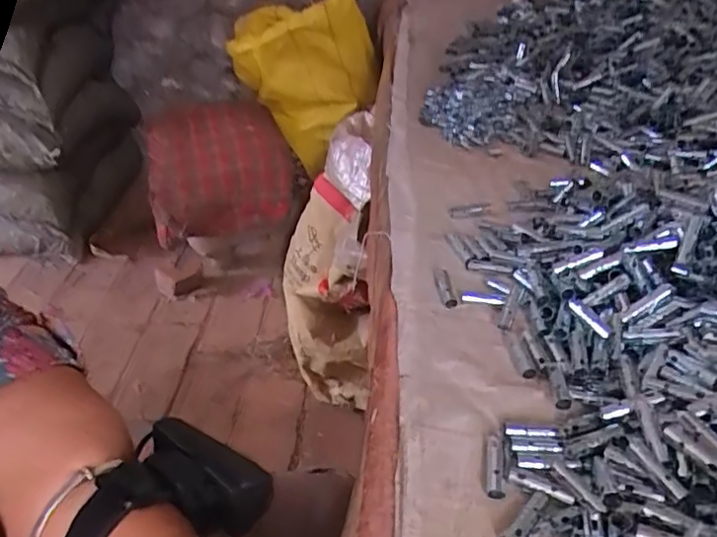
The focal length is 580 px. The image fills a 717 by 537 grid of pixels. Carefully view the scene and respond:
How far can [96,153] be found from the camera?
1.210m

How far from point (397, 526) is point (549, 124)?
0.500 metres

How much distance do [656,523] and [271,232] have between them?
93.5cm

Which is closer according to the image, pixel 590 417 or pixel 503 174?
pixel 590 417

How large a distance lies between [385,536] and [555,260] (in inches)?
10.30

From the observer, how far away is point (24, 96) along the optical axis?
98.3 centimetres

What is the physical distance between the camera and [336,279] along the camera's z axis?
0.807 m

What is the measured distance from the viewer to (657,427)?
1.161 feet

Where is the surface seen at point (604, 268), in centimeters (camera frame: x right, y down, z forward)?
(19.1, 0.0, 45.3)

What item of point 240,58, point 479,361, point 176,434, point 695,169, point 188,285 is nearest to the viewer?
point 176,434

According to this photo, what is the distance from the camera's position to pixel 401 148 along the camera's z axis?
667mm

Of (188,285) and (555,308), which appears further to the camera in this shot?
(188,285)

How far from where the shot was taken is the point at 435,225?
54.6cm

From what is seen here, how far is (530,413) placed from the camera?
39.3 cm

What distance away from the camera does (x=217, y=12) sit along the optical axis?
1101mm

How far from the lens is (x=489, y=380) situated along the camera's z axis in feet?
1.363

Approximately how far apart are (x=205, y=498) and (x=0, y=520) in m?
0.095

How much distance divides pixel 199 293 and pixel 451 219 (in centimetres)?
70.6

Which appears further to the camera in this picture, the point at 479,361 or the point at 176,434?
the point at 479,361

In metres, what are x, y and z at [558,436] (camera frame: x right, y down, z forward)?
(0.128, 0.108, 0.375)

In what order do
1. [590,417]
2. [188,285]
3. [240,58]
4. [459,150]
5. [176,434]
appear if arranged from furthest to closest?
[188,285], [240,58], [459,150], [590,417], [176,434]

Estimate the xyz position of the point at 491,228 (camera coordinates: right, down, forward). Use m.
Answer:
(0.123, -0.037, 0.542)

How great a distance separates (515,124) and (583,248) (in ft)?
0.792
